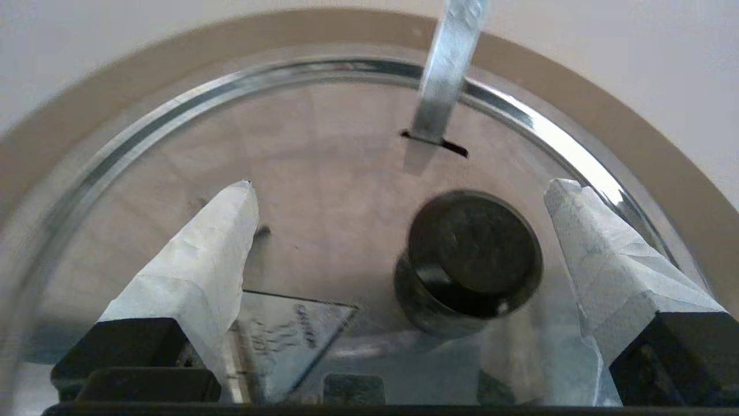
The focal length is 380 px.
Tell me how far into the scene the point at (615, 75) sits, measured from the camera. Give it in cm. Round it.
21

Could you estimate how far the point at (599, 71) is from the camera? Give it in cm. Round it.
21

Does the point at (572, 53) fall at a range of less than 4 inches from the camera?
no

